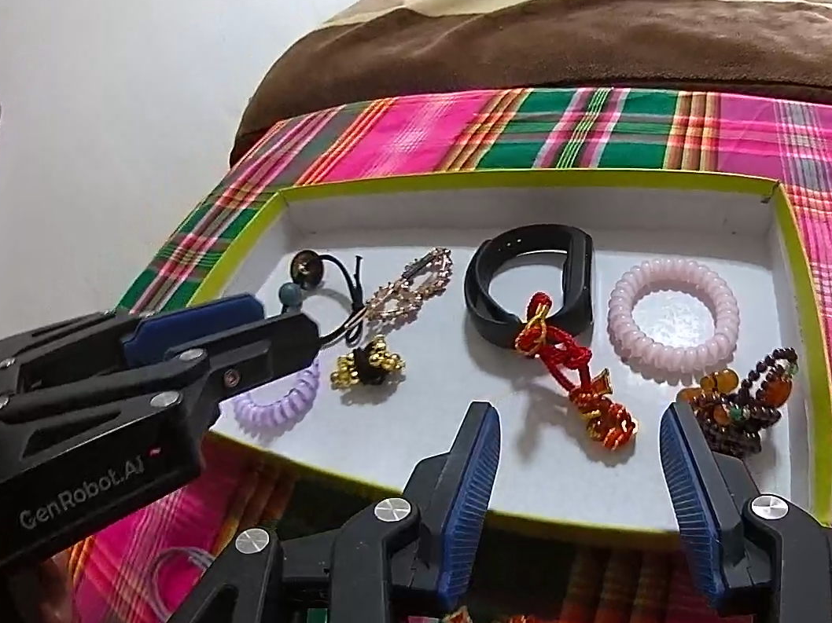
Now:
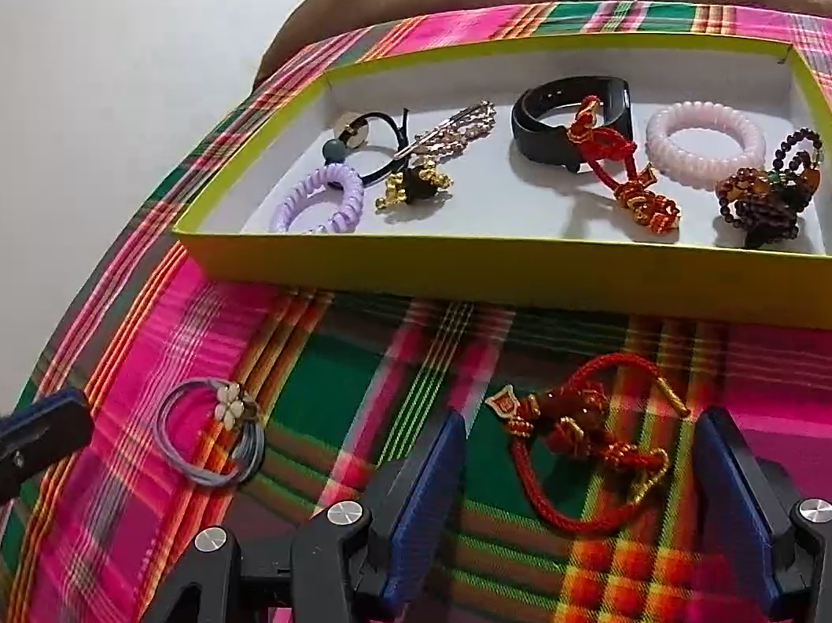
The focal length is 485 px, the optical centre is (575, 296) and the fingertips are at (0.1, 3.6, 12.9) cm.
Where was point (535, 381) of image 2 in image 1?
[487, 607]
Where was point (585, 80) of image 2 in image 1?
[546, 230]
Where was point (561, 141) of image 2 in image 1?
[512, 342]
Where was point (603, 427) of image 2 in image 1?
out of view
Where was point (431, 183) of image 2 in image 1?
[381, 368]
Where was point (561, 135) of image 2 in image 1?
[512, 339]
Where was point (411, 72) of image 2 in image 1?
[370, 200]
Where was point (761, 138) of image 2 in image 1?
[735, 313]
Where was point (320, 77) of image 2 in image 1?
[281, 186]
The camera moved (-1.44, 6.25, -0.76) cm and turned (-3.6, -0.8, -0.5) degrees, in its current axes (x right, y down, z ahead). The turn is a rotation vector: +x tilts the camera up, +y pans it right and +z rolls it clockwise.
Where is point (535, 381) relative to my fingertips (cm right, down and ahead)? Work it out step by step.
In image 1: (487, 607)
Lens distortion: too large to triangulate
Depth ≈ 14.0 cm
Right of the camera = (x - centre x) × depth / focal length = (535 - 575) × 14.0 / 485 = -1.2 cm
Down from the camera = (y - centre y) × depth / focal length = (381 - 296) × 14.0 / 485 = 2.5 cm
From the fingertips = (right, down, depth) - fingertips = (-1.2, 2.5, 14.0) - (0.1, 3.6, 12.9) = (-1.3, -1.1, 1.1) cm
Would the fingertips close on that exact spot? maybe
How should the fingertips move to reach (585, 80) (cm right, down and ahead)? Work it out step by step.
In image 1: (546, 230)
Lens distortion: too large to triangulate
Depth ≈ 22.0 cm
Right of the camera ≈ 0.5 cm
Down from the camera ≈ -10.5 cm
From the fingertips = (right, down, depth) - fingertips = (0.5, -10.5, 22.0) - (0.1, 3.6, 12.9) = (0.4, -14.1, 9.1) cm
Would the fingertips close on that exact spot? no
